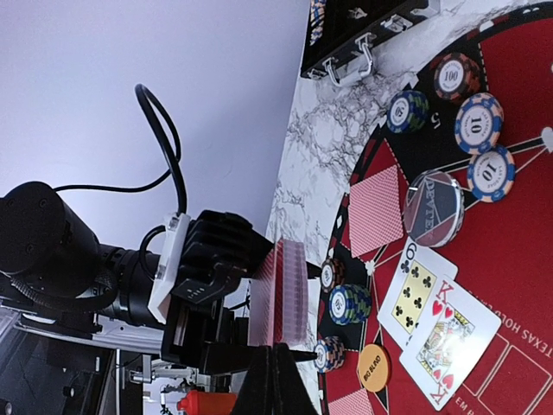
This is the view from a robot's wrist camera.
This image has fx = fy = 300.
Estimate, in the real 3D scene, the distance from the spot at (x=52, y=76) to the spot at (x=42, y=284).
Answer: 652 millimeters.
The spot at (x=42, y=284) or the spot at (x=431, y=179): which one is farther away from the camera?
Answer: The spot at (x=431, y=179).
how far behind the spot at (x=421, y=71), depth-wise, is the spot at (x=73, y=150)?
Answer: 359 millimeters.
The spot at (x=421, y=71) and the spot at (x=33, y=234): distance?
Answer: 322 millimeters.
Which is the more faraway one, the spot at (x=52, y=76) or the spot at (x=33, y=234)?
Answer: The spot at (x=52, y=76).
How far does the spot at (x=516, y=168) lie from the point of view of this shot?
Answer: 142 millimeters.
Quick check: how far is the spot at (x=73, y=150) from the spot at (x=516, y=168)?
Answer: 776 millimeters.
